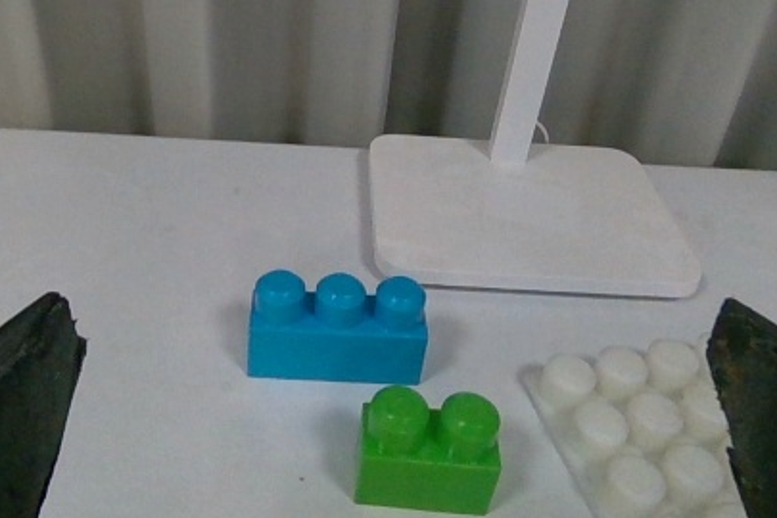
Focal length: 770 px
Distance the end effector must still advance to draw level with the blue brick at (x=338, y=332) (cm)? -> About 23.2 centimetres, forward only.
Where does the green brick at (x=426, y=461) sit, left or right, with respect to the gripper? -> The green brick at (x=426, y=461)? right.
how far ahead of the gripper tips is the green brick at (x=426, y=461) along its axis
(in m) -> 0.158 metres ahead.
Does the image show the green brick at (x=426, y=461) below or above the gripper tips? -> In the image, the green brick at (x=426, y=461) is below the gripper tips.
